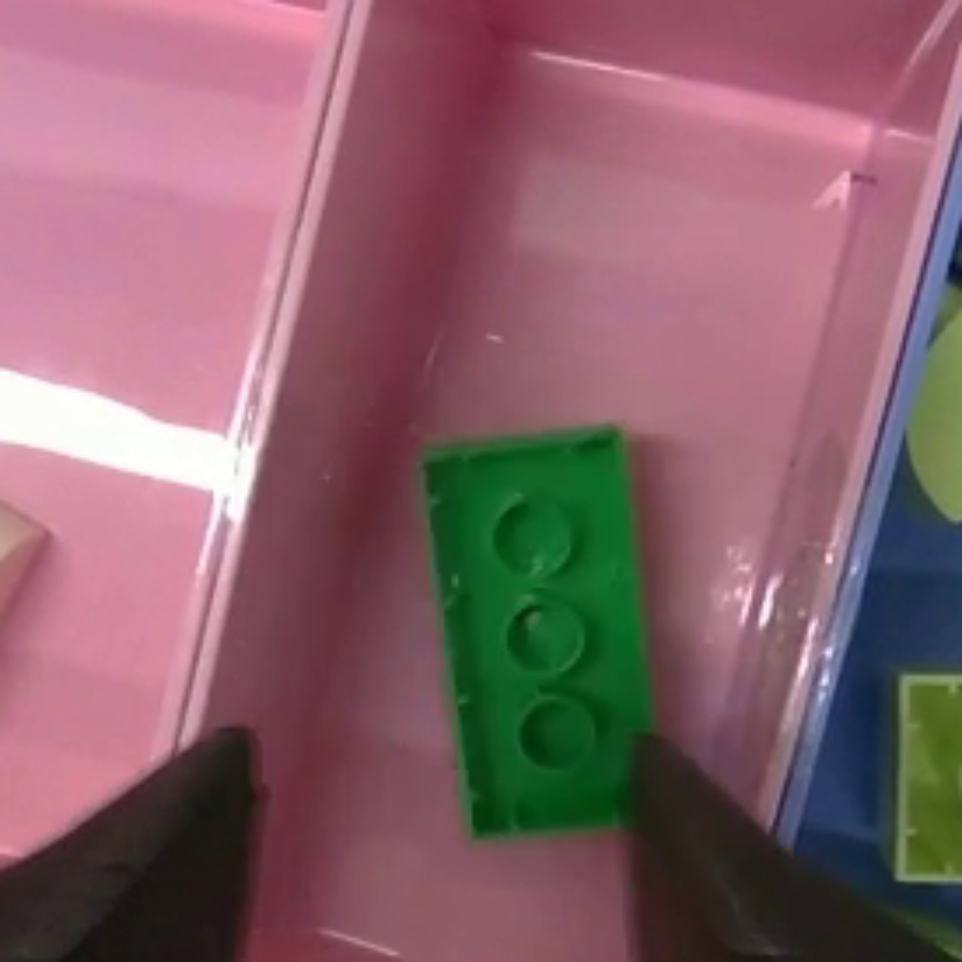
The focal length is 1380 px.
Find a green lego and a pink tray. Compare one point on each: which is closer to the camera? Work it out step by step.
Green lego: at (533, 529), depth ≈ 20.6 cm
Pink tray: at (648, 96), depth ≈ 22.8 cm
Comparison: 20.6 < 22.8
Closer: green lego
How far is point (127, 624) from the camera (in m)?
0.24
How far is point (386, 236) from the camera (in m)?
0.20
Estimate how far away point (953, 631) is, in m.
0.23
